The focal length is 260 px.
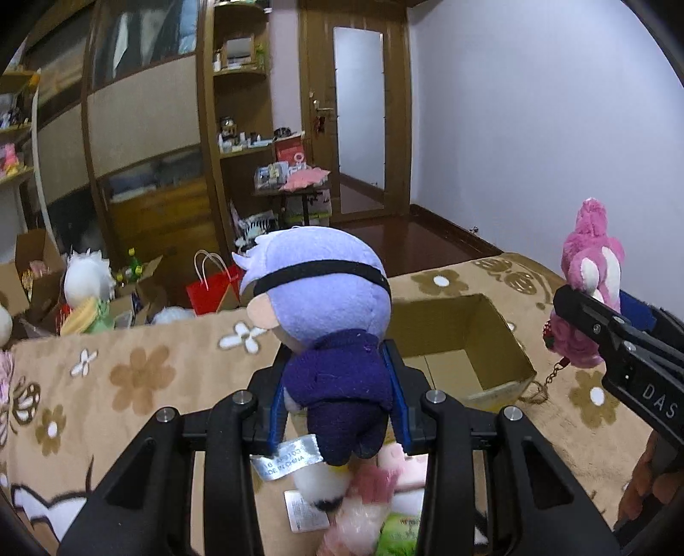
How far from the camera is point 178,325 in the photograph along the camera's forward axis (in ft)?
1.508

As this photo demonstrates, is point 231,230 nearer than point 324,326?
No

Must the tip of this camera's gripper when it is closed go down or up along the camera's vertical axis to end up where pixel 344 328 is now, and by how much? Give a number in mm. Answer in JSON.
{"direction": "up", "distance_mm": 18}

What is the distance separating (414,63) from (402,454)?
247.1 centimetres

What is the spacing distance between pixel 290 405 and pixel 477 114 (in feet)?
6.152

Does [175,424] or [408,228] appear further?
[408,228]

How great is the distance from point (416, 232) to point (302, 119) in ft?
4.024

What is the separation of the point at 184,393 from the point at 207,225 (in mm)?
1150

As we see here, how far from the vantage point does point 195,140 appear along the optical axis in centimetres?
99.2

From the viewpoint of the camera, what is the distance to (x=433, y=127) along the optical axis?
1.726 metres

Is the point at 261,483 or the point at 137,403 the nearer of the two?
the point at 261,483

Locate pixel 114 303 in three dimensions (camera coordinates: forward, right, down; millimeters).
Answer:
(722, -843, 92)

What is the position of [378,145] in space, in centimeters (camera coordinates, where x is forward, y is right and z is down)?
(194.8, 33.0, -109.3)

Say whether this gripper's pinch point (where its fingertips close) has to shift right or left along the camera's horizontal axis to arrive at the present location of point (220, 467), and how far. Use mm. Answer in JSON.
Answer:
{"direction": "left", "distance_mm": 28}

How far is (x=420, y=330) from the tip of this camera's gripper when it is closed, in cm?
24.2

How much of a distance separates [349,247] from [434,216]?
2.137 meters

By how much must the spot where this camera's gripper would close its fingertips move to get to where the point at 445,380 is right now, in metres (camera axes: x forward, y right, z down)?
(0.199, 0.150, 0.107)

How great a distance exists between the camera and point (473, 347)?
338 millimetres

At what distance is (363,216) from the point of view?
7.267 feet

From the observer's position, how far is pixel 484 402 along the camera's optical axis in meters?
0.208

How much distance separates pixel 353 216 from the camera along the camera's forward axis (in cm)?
218.5

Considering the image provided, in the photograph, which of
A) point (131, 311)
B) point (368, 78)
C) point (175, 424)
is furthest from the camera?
point (368, 78)

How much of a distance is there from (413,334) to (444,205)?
1.838 meters

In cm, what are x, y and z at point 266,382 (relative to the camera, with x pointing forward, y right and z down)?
(8.4, -2.5, 3.6)

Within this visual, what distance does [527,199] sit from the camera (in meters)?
1.162

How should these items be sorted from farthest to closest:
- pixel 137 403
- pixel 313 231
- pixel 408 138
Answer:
pixel 408 138
pixel 137 403
pixel 313 231

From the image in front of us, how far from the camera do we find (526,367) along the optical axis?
0.215 metres
